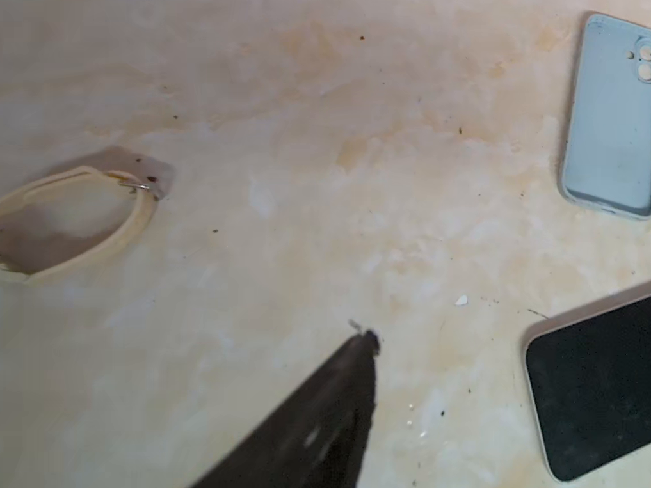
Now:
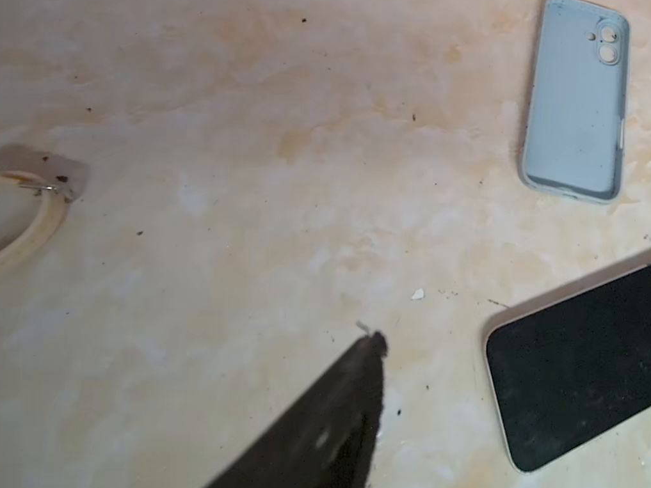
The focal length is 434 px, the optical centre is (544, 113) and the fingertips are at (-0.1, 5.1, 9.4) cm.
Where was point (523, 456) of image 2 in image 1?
[560, 466]
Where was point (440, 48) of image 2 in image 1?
[485, 65]
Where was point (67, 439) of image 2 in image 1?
[151, 415]
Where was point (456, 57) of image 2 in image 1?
[500, 73]
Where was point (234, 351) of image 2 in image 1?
[295, 344]
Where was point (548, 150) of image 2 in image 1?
[587, 165]
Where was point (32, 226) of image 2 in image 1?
[128, 220]
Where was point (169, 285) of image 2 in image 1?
[240, 280]
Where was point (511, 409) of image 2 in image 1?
[549, 418]
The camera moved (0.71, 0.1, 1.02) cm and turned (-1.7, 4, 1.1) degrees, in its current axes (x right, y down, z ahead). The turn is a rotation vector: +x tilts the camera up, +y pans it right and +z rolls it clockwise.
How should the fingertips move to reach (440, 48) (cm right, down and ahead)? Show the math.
In image 1: (485, 65)
Lens distortion: small, but non-square pixels can throw off triangulation
Depth: about 30.8 cm
Right of the camera: about -7.5 cm
Down from the camera: about -4.3 cm
Offset = (right, down, depth) - fingertips = (-7.5, -4.3, 30.8) - (-0.1, 5.1, 9.4) = (-7.4, -9.4, 21.4) cm
Between the fingers? no
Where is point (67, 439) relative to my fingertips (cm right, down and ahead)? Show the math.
In image 1: (151, 415)
Lens distortion: small
With the camera's turn undone = (151, 415) rotated by (1.7, -4, -1.1) degrees = (108, 424)
Parallax in x = 108 - 67 = 41 px
Pixels from centre = 108 - 544 = -436 px
Depth = (focal length * move right - pixels from centre * move ahead) / parallax = (434 * 0.71 - (-436) * 1.02) / 41 = (308.14 - (-444.72)) / 41 = 752.86 / 41 = 18.4 cm
Right of the camera: about -20.4 cm
Down from the camera: about 13.0 cm
Offset = (right, down, depth) - fingertips = (-20.4, 13.0, 18.4) - (-0.1, 5.1, 9.4) = (-20.3, 7.9, 9.0) cm
Between the fingers? no
